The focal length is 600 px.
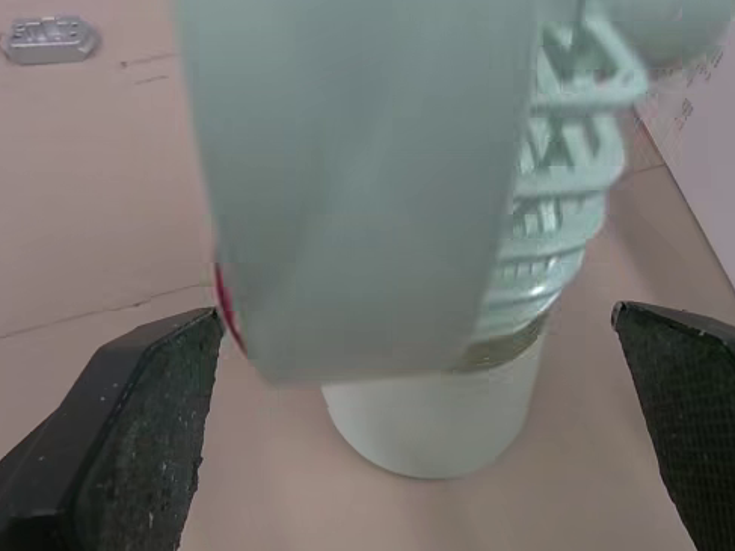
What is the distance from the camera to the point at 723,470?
7.0 centimetres

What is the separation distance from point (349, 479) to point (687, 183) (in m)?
0.222

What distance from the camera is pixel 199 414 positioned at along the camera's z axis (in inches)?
3.48

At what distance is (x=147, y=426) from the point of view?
0.233 ft

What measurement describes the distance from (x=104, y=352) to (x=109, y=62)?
0.320 meters

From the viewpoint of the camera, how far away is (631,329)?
94mm

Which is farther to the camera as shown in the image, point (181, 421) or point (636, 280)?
point (636, 280)

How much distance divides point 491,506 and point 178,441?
14.5cm

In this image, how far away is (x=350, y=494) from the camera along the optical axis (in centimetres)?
20.1

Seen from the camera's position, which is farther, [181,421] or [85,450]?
[181,421]

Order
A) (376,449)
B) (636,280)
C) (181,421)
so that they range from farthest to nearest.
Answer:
1. (636,280)
2. (376,449)
3. (181,421)

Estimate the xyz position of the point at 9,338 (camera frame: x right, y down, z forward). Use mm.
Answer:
(-140, 25, 236)

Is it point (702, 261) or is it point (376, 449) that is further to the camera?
point (702, 261)

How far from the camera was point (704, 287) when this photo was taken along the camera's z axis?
0.261 metres

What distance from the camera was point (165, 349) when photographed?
0.258 feet

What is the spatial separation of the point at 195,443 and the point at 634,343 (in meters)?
0.069

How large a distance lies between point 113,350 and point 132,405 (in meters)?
0.011

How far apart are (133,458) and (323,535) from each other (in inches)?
5.54

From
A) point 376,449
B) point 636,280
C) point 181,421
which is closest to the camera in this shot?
point 181,421

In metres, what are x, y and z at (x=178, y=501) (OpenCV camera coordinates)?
(-0.025, 0.030, 0.078)

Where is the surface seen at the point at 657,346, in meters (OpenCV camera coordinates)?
(0.043, 0.011, 0.086)

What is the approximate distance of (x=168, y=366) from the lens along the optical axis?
0.079 meters

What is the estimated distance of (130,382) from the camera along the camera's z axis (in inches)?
2.75
